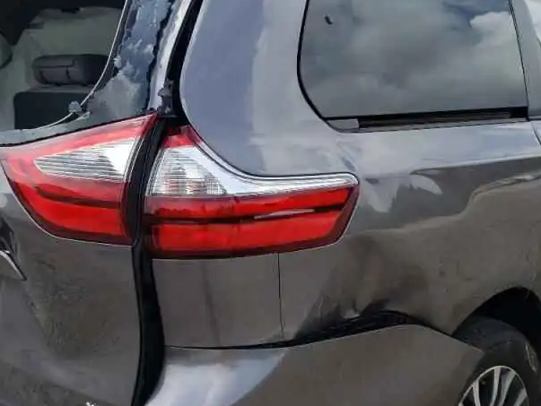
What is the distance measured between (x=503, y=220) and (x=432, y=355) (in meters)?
0.46

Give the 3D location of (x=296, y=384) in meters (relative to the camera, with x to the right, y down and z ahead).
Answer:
(0.05, 0.38, 1.79)

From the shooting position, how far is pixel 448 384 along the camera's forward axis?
83.9 inches

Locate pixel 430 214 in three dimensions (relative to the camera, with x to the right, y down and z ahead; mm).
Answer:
(378, 29, 2076)

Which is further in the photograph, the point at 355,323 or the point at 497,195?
the point at 497,195

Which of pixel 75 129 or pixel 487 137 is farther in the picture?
pixel 487 137

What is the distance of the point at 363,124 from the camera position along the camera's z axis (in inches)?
80.9

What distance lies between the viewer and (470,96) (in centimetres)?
241

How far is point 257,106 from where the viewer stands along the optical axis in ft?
6.10

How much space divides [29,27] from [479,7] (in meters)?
1.54

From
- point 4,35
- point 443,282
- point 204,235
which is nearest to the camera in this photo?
point 204,235

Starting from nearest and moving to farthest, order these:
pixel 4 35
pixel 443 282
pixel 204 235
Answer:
pixel 204 235 → pixel 443 282 → pixel 4 35

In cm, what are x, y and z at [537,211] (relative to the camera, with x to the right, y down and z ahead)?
(75, 3, 247)

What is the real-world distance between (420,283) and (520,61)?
934mm

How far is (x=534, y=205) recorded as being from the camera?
245cm

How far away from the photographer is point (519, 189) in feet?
7.85

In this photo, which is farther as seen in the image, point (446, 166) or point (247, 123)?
point (446, 166)

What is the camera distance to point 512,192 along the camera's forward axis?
93.2 inches

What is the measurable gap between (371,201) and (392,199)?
0.24 ft

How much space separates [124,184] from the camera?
5.72ft

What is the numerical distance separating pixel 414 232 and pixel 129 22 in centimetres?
79

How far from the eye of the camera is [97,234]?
1767mm

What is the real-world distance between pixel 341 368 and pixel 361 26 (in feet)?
2.77
